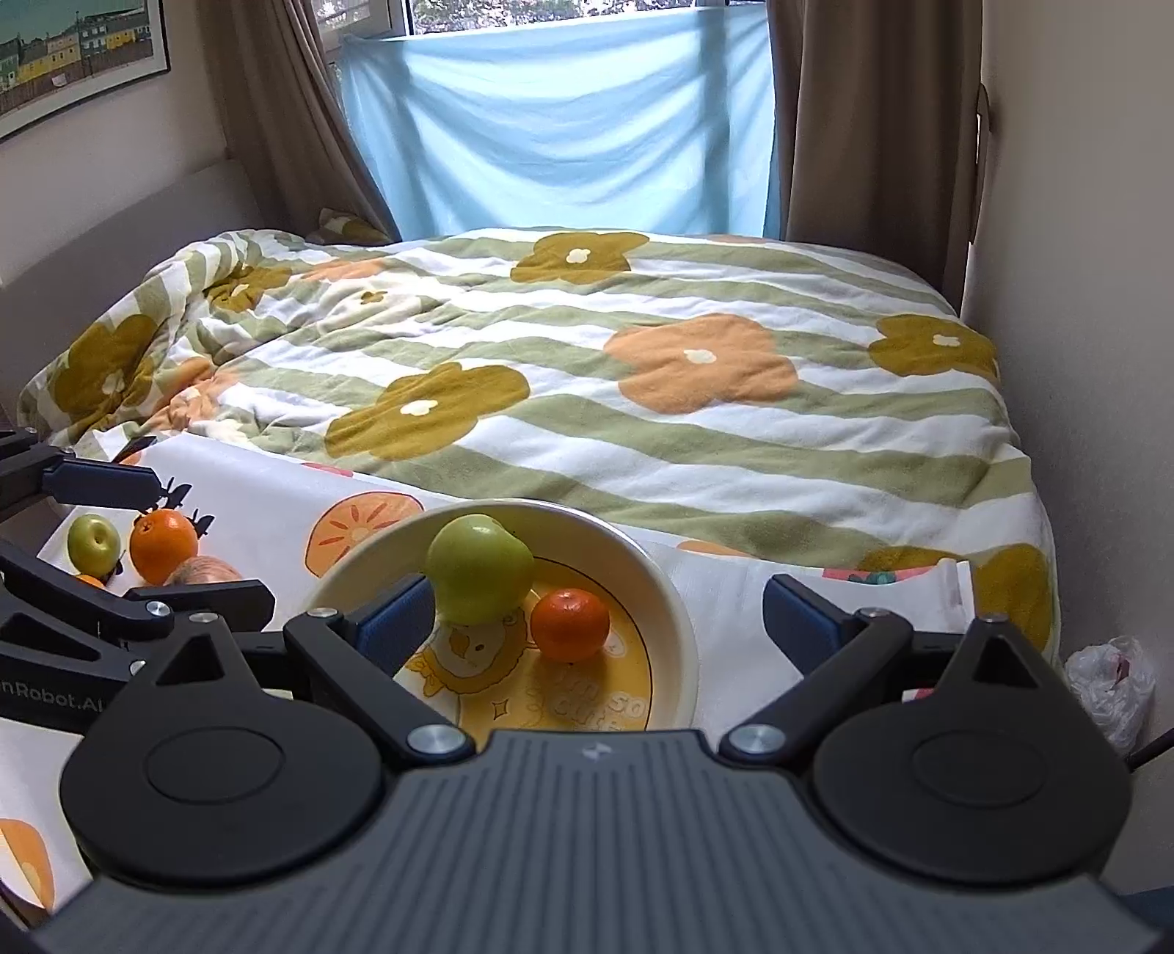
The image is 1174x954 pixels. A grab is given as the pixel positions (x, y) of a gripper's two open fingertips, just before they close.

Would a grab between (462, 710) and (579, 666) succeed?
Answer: No

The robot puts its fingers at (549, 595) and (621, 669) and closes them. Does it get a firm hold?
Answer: Yes

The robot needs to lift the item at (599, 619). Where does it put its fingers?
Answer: [[514, 652], [632, 620]]

